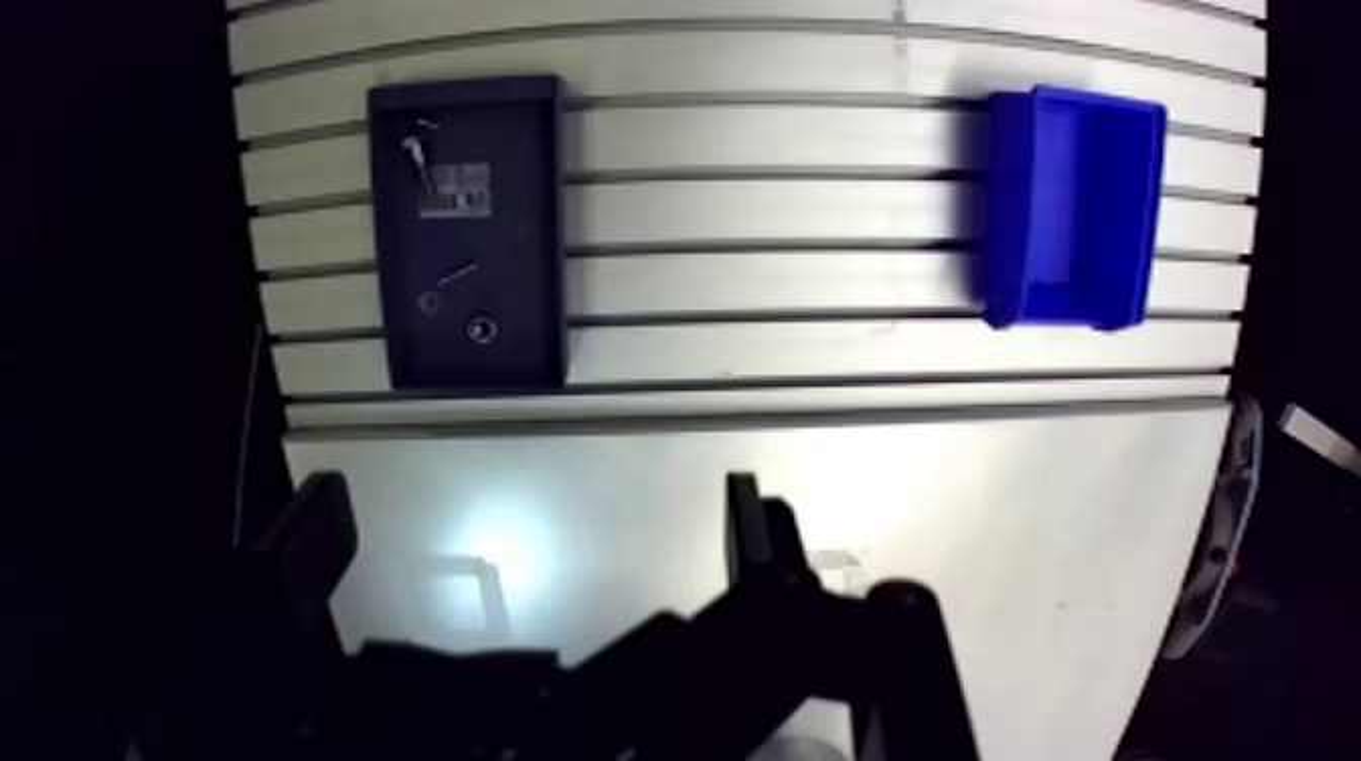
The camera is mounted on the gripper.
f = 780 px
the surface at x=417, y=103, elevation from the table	3.0cm.
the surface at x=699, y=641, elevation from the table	43.1cm.
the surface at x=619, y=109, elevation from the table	0.0cm.
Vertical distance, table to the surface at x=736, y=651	43.1cm.
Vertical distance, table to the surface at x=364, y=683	44.0cm.
